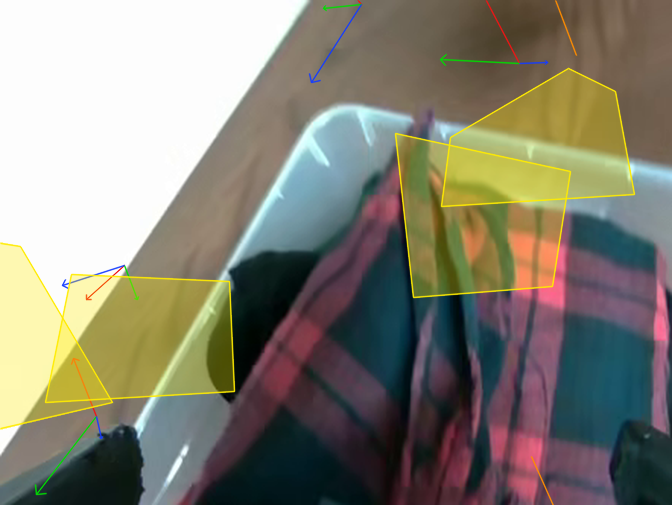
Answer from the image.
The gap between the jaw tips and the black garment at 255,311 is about 17.7 centimetres.
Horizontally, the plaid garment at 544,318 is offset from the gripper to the right.
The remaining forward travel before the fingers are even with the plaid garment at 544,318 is 11.0 centimetres.
